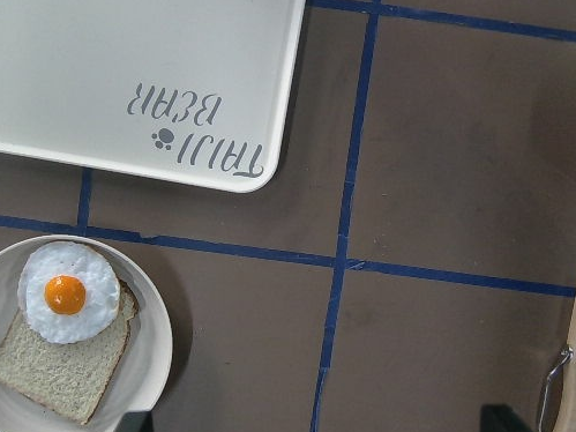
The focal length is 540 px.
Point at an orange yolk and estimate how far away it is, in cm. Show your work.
Location: (65, 290)
Edges: (46, 292), (85, 297)
Size in pixels = sqrt((85 - 46)^2 + (297 - 292)^2) = 39 px
True size: about 3.4 cm
Depth = focal length * true size / size in pixels = 540 * 3.4 / 39 = 47.1 cm
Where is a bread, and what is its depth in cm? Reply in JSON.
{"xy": [65, 377], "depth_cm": 48.7}
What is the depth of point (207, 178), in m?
0.50
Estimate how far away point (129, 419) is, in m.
0.14
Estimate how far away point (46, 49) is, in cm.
49.0
